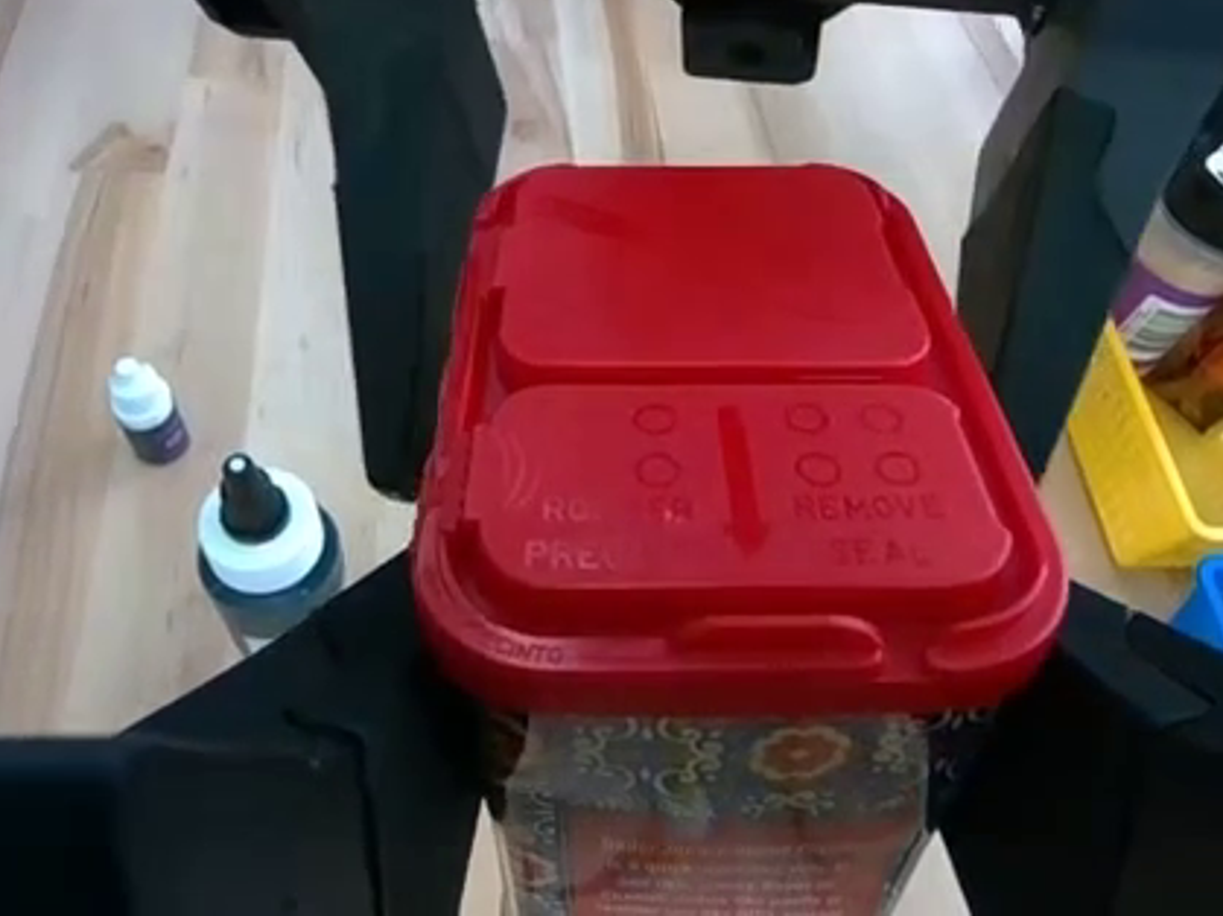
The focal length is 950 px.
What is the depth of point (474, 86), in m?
0.125
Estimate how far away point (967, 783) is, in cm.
8.0
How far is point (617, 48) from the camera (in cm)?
49.0
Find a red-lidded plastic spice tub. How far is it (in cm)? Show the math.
Position in the image: (745, 576)
Edges: (418, 541), (1052, 541)
Size in the image = 1052 - 418 = 634 px
Actual size: about 4.5 cm
Depth = focal length * actual size / size in the image = 950 * 4.5 / 634 = 6.7 cm
